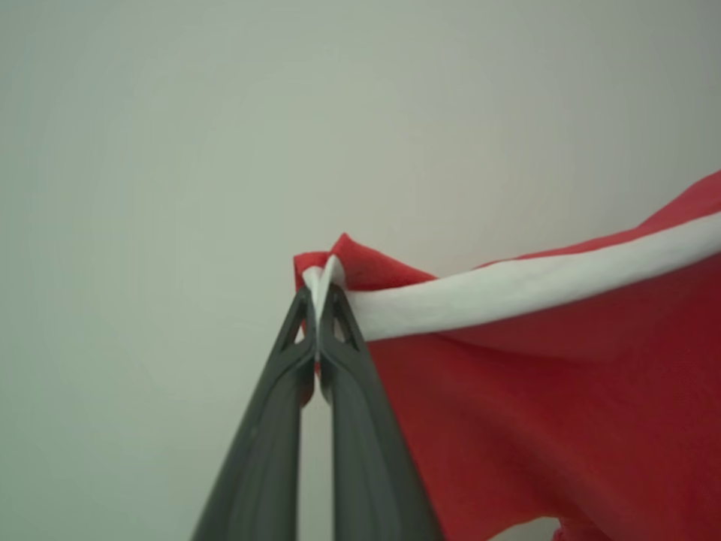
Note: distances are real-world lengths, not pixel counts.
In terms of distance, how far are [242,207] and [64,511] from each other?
278 mm

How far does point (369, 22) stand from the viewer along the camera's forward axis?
0.374 m

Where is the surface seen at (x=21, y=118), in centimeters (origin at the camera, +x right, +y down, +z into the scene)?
(-32.5, -14.7, 29.8)

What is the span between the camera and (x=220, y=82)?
35.0cm

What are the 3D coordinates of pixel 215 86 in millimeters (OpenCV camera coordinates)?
(-146, -187, 349)

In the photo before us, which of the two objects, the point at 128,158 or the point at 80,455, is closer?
the point at 80,455

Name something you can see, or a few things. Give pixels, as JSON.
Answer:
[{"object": "garment", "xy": [583, 421]}]

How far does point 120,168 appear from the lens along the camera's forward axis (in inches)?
12.84

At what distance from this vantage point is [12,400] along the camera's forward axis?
21.9 centimetres

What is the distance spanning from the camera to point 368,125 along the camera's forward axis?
14.97 inches

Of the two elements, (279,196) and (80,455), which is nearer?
(80,455)

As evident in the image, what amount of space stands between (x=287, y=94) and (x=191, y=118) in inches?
3.95

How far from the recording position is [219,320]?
1.128 ft

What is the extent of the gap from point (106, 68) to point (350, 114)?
24.8 centimetres

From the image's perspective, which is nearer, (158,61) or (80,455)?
(80,455)

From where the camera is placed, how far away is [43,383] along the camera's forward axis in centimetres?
23.8

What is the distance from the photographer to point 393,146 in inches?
15.24

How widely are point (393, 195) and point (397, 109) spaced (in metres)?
0.090
